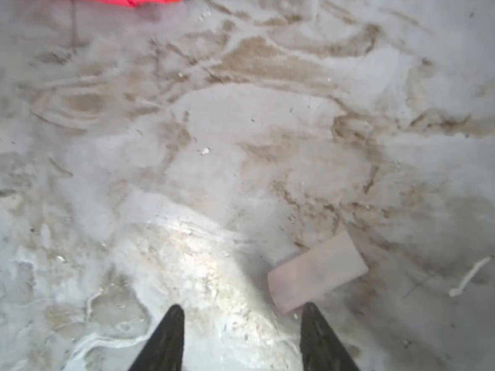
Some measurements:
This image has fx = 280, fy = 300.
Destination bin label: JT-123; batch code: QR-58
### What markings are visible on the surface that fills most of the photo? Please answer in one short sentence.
The pale surface is marked with irregular brownish stains and blotches.

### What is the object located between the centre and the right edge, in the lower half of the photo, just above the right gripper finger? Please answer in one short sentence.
It is a small, pale, block-like object.

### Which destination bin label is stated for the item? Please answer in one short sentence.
The destination bin label is JT-123.

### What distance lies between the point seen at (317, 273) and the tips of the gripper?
roughly 0.036 m

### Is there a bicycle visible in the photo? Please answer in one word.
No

